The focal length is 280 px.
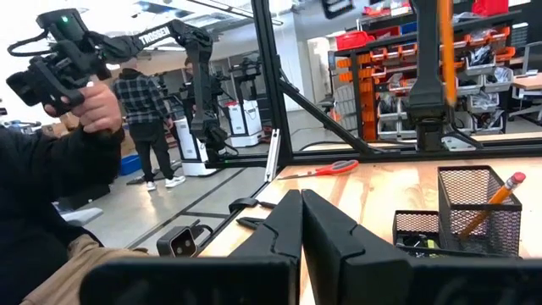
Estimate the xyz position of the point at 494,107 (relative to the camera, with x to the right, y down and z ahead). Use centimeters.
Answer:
(145.0, -30.3, 177.1)

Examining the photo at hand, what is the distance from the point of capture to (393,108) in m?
2.173

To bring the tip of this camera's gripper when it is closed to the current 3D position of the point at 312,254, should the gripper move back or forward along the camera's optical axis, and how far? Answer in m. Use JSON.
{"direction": "back", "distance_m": 0.027}

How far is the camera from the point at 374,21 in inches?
128.54

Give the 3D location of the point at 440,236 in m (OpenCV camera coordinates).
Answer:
(0.200, 0.100, 0.323)

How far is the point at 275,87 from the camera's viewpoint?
0.700 metres

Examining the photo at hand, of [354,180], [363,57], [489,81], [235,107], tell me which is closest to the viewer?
[354,180]

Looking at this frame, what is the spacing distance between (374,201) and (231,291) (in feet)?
1.612

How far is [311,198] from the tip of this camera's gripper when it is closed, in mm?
17

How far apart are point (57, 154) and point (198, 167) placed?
322.5 centimetres

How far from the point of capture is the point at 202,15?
4.672 m

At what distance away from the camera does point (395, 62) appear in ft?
7.501

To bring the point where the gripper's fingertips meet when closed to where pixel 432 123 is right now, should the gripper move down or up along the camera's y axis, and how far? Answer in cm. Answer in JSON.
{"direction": "up", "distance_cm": 8.5}

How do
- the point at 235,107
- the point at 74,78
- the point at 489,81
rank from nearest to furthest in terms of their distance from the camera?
the point at 74,78 < the point at 489,81 < the point at 235,107

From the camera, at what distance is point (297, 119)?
163.71 inches

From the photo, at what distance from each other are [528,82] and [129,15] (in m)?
5.264

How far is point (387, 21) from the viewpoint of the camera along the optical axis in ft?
10.492

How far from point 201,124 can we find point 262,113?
3717 mm

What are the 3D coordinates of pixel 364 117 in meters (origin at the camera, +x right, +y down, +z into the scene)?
(0.829, -0.327, 2.473)

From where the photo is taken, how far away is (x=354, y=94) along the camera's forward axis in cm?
252.1

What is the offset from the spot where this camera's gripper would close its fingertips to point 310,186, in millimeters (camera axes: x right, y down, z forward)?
(70, 54, 485)

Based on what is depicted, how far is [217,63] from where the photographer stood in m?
4.998

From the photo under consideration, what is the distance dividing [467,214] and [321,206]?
0.790 feet

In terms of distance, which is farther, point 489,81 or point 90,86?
point 489,81

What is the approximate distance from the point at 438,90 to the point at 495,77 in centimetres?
165.4

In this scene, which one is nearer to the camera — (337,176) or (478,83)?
(337,176)
